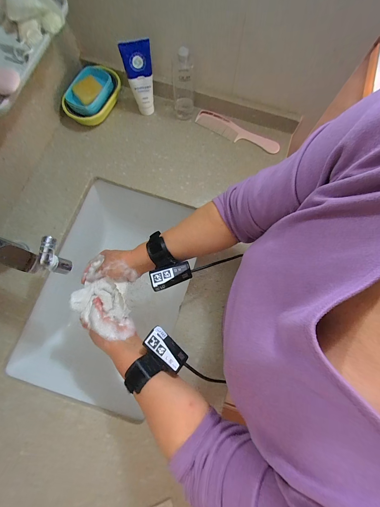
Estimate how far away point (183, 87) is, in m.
0.467
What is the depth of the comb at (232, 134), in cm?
54.4
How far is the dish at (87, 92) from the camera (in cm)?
53.9
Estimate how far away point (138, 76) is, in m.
0.471
